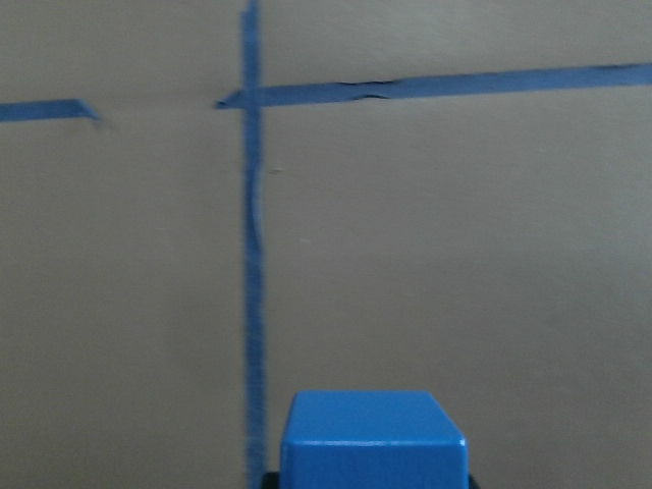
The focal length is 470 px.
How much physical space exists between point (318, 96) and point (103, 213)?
0.121 metres

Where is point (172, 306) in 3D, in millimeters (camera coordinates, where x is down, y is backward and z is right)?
(30, -227, -74)

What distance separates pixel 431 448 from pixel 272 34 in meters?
0.202

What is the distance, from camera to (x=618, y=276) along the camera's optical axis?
20.8 centimetres

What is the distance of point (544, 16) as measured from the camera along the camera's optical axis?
0.222 m

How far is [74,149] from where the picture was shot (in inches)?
9.41

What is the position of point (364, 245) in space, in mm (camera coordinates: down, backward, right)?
(1, -220, 17)

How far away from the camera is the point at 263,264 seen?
0.735 ft

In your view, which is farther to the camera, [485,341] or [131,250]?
[131,250]

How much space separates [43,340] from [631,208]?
28.4 cm

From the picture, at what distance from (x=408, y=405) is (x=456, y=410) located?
0.247 ft

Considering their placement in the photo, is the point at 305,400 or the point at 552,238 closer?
the point at 305,400

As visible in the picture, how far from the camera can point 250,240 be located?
226 mm

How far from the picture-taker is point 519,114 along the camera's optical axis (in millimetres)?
219

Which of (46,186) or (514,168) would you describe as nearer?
(514,168)

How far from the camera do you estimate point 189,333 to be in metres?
0.225

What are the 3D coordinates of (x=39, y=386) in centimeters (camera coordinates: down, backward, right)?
(7.0, -23.0, -14.1)

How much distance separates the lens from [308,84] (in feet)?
0.756

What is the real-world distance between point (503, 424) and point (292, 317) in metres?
0.105

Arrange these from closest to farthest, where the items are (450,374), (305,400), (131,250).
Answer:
(305,400), (450,374), (131,250)

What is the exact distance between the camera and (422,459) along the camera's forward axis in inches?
4.44

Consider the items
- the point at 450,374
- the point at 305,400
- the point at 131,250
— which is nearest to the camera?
the point at 305,400

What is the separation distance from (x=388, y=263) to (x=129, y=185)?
0.133 m
